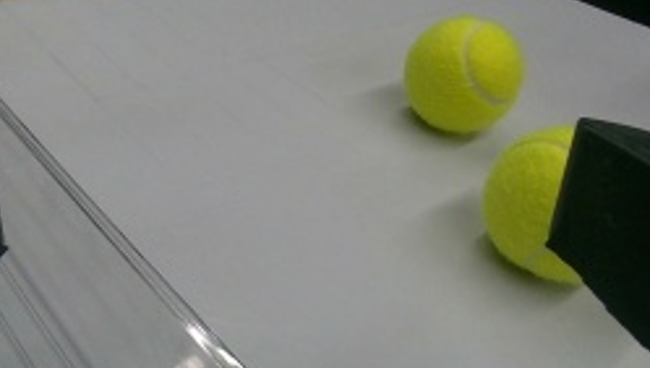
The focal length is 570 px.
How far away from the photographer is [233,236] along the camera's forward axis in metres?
0.25

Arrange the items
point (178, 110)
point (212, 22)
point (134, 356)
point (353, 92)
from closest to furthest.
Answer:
point (134, 356)
point (178, 110)
point (353, 92)
point (212, 22)

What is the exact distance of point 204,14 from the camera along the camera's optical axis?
42.0cm

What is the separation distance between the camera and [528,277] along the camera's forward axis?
0.27 metres

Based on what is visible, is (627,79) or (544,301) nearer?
(544,301)

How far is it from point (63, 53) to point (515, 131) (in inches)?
11.35

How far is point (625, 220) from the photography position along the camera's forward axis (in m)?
0.08

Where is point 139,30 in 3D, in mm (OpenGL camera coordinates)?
(-130, 108, -382)

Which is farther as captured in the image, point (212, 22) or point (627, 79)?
point (627, 79)

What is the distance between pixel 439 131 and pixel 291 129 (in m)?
0.09

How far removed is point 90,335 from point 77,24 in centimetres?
25.6

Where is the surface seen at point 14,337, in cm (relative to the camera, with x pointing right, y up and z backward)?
(-10.6, -5.3, -18.2)

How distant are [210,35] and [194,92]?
83 mm

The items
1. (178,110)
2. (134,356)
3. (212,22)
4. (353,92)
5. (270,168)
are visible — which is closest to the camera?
(134,356)

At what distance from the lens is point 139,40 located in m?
0.37

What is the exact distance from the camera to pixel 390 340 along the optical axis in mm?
222

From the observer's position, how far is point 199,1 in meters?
0.44

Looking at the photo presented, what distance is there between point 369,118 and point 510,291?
13.6 cm

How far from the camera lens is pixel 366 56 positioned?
41.8cm

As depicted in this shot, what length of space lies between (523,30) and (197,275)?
1.373 ft

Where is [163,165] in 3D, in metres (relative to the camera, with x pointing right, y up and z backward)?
(-0.080, 0.009, -0.272)

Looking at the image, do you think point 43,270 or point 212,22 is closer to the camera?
point 43,270

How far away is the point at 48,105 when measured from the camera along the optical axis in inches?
11.38
